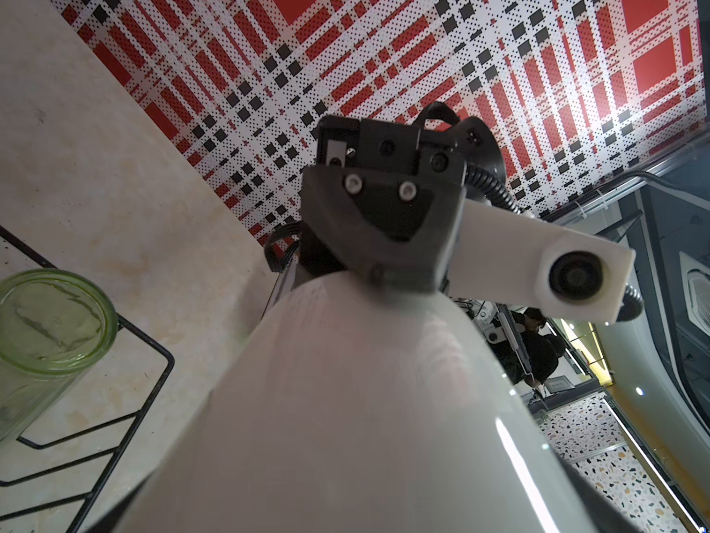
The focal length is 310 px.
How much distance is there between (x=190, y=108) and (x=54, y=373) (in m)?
0.618

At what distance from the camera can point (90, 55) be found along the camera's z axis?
1.758 ft

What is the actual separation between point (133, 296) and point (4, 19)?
39.4 centimetres

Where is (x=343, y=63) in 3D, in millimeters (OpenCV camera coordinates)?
(-20, -362, 602)

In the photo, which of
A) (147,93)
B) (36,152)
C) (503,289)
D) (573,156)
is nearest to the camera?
(503,289)

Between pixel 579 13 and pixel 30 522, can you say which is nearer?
pixel 30 522

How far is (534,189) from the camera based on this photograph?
71.8 centimetres

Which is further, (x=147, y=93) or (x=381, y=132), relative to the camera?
(x=147, y=93)

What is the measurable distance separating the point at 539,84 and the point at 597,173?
245 millimetres

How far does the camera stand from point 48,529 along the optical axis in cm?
25.2

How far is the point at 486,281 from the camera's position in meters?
0.149

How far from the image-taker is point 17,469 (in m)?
0.254

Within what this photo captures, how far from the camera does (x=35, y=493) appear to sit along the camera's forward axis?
0.839ft

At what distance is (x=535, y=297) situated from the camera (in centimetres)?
14.2

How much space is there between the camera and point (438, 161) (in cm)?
13.3

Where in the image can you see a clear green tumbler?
[8, 346]

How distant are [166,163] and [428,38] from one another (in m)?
0.525

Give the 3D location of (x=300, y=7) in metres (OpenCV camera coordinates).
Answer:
(-0.096, -0.432, 0.561)
